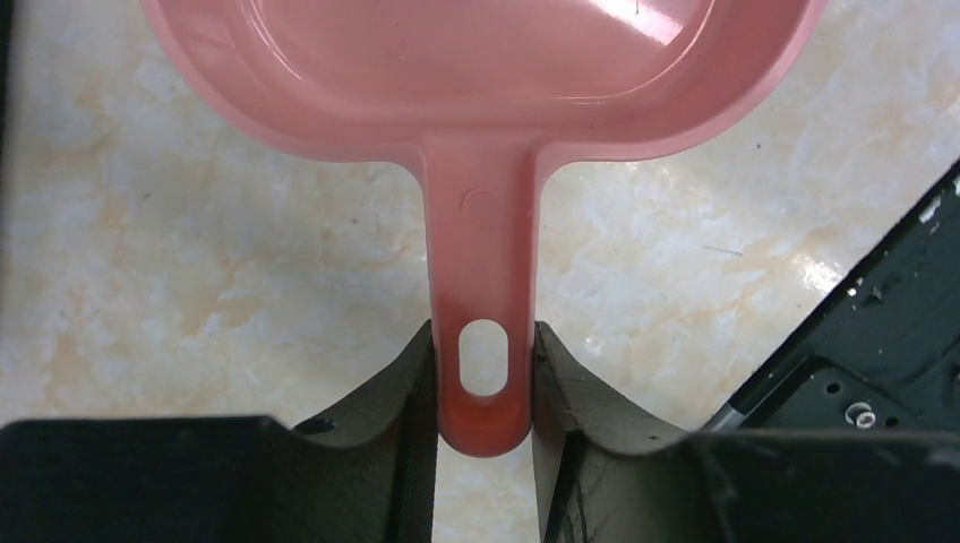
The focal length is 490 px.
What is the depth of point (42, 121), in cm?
21.9
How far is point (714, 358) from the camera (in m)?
0.25
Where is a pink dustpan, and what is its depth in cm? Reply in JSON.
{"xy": [481, 91], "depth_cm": 12.3}
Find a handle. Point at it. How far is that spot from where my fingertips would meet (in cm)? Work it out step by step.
Where the fingertips would meet: at (488, 335), depth ≈ 14.9 cm
Handle: at (481, 183), depth ≈ 11.1 cm
Ahead = object depth − fingertip depth = 11.1 − 14.9 = -3.8 cm
Right of the fingertips ≈ -0.1 cm
Down from the fingertips ≈ -3.9 cm
Straight-line distance = √(ahead² + right² + down²) = √((-3.8)² + (-0.1)² + (-3.9)²) = 5.4 cm
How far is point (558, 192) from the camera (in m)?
0.22
